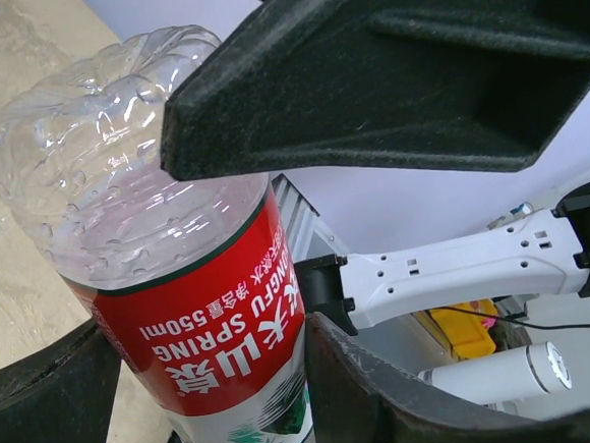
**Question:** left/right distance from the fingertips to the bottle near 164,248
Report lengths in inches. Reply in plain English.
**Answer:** Should be 0.3 inches to the left.

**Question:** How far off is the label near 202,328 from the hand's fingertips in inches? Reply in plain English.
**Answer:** It measures 1.8 inches.

